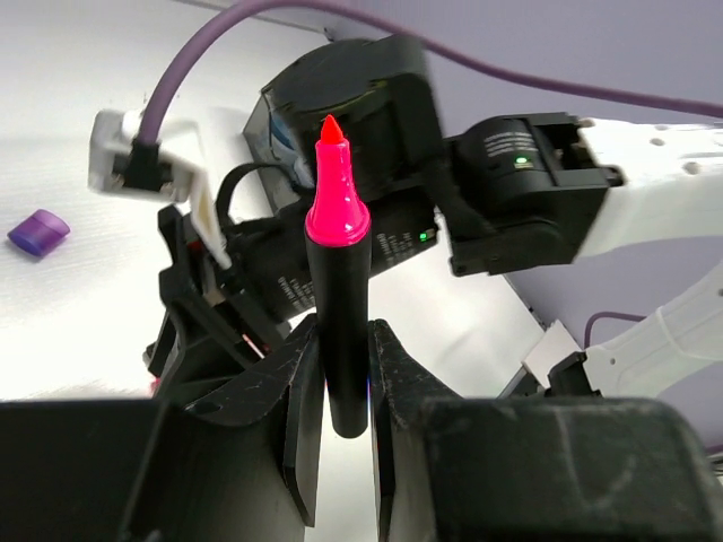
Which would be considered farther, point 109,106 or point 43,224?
point 109,106

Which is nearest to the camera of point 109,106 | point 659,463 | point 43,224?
point 659,463

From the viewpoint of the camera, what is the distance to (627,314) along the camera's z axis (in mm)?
723

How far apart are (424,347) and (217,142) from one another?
1.129 feet

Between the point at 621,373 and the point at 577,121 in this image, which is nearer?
the point at 577,121

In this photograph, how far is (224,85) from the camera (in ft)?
1.90

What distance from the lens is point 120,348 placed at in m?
0.33

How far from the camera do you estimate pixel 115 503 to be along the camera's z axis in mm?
30

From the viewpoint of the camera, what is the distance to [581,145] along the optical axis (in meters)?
0.23

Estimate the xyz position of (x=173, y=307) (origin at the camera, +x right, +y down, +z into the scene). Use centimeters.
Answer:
(-8.8, 1.4, 20.3)

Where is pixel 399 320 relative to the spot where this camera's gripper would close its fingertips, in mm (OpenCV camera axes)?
(48, 36, 390)

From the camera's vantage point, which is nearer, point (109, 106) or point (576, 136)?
point (576, 136)

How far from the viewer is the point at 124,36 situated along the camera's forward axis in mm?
513

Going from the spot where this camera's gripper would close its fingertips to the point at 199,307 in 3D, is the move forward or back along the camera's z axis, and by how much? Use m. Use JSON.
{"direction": "forward", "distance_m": 0.057}

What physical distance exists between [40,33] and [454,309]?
56.9cm

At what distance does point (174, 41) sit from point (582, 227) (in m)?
0.56

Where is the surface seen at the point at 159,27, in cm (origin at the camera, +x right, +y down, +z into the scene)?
(-26.2, -32.0, 56.0)

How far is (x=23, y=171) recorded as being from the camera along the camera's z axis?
356mm

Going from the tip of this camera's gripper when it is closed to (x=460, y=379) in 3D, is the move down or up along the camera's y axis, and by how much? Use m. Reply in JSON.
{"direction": "down", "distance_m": 0.111}

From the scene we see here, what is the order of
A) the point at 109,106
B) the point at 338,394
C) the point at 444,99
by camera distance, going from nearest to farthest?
1. the point at 338,394
2. the point at 109,106
3. the point at 444,99

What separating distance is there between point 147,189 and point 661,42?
706 millimetres

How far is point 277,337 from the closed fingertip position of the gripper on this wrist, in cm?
10.1

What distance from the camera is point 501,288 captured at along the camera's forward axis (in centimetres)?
73.7

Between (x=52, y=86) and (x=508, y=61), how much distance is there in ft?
2.10

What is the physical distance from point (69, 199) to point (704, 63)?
0.76m

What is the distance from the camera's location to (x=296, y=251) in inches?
9.04

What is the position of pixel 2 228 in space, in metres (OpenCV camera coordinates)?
(-0.268, -0.036, 0.324)
